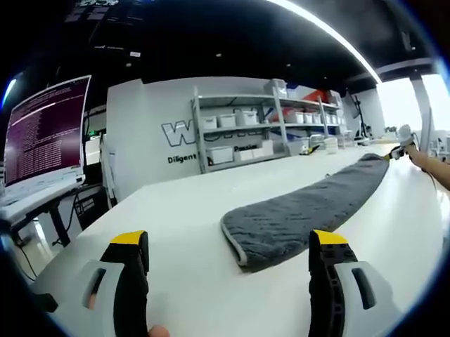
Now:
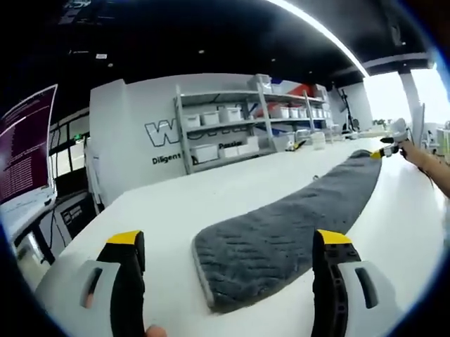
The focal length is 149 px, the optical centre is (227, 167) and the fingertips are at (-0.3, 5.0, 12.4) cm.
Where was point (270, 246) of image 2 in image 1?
[290, 220]
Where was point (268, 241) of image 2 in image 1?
[288, 218]
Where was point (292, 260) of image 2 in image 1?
[309, 229]
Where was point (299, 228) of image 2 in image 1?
[313, 209]
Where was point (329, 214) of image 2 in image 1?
[338, 200]
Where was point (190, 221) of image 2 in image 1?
[207, 211]
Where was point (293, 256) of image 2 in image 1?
[309, 226]
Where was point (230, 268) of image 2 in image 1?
[259, 235]
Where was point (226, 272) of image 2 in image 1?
[255, 238]
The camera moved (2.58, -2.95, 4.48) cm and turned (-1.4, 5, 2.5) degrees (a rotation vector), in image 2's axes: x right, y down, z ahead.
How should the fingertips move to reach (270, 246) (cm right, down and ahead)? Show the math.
In image 1: (290, 220)
Lens distortion: too large to triangulate
Estimated depth ≈ 17.0 cm
Right of the camera ≈ 5.6 cm
Down from the camera ≈ 10.3 cm
Offset = (right, down, depth) - fingertips = (5.6, 10.3, 17.0) - (-0.3, 5.0, 12.4) = (5.9, 5.3, 4.6) cm
Between the fingers? no
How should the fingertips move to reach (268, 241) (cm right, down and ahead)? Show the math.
In image 1: (288, 218)
Lens distortion: too large to triangulate
Estimated depth ≈ 17.9 cm
Right of the camera ≈ 5.6 cm
Down from the camera ≈ 10.1 cm
Offset = (right, down, depth) - fingertips = (5.6, 10.1, 17.9) - (-0.3, 5.0, 12.4) = (5.9, 5.1, 5.5) cm
Between the fingers? no
